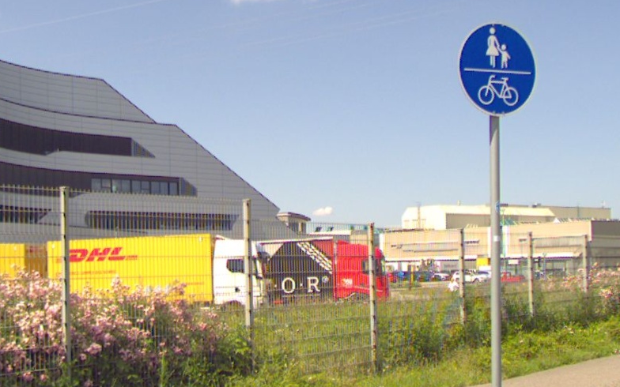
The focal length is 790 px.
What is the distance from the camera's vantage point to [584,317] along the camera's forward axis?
16.4 m

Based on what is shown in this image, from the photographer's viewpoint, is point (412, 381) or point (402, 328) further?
point (402, 328)

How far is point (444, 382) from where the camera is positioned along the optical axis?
33.2 ft

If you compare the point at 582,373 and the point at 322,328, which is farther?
the point at 322,328

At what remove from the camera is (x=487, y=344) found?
462 inches

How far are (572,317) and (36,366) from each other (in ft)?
38.5

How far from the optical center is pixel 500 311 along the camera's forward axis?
45.7 feet

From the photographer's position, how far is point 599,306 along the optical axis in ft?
55.4

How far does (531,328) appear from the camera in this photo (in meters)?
14.6

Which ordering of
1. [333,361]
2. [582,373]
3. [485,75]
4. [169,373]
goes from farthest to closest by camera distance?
[582,373] > [333,361] > [169,373] > [485,75]

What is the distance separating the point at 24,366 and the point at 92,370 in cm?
71

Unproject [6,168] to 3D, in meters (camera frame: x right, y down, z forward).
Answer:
(-29.24, -2.41, 72.81)

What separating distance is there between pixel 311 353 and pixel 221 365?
197 cm

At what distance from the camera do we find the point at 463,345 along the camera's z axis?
11.5 meters

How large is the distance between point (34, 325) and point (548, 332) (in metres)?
10.3

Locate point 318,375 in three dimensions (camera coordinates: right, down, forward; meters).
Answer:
(0.07, 1.91, 8.51)

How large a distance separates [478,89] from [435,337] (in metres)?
7.42

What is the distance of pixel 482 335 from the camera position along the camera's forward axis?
13.3 metres

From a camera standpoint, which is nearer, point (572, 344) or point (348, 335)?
point (348, 335)

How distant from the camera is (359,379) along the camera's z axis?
9.15 metres

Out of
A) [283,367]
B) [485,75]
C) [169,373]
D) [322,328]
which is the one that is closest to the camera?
[485,75]

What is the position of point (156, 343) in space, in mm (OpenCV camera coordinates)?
(-1622, 1520, 8046)

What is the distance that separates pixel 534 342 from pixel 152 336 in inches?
288
